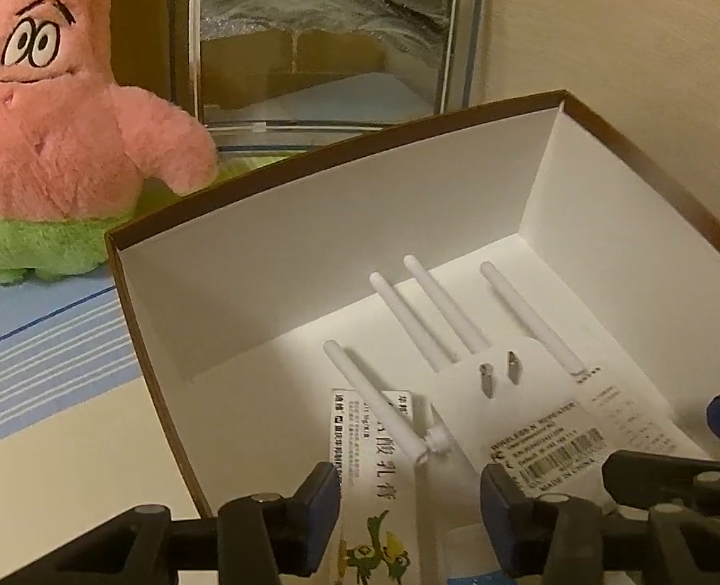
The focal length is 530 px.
Prompt: farther from camera: the striped bench at pixel x=23, y=392 or the small carton at pixel x=367, y=499?
A: the striped bench
B: the small carton
Response: A: the striped bench

Prompt: Which one's nearer, the spot at pixel x=395, y=561 or the spot at pixel x=209, y=142?
A: the spot at pixel x=395, y=561
B: the spot at pixel x=209, y=142
Response: A: the spot at pixel x=395, y=561

Prompt: If you measured straight from the small carton at pixel x=367, y=499 to the striped bench at pixel x=23, y=392 with a ruler, what would you get?
A: 21.9 cm
B: 11.6 cm
C: 6.2 cm
Response: A: 21.9 cm

Prompt: For my depth test, please say which of the spot at pixel x=116, y=449 and the spot at pixel x=559, y=13 is the farther object.
A: the spot at pixel x=559, y=13
B: the spot at pixel x=116, y=449
Response: A: the spot at pixel x=559, y=13

Prompt: Depth to the spot at pixel x=411, y=433, please.
A: 3.6 cm
B: 12.4 cm
C: 23.1 cm
D: 6.6 cm
Response: C: 23.1 cm

Prompt: I want to know how far the spot at pixel x=395, y=561 is from the spot at pixel x=312, y=395.
A: 27.8 cm
B: 45.6 cm
C: 10.3 cm
D: 16.9 cm
Response: C: 10.3 cm

Prompt: Could you check if the spot at pixel x=282, y=331 is closer to the camera than 20 cm?
A: No
B: Yes
Response: A: No

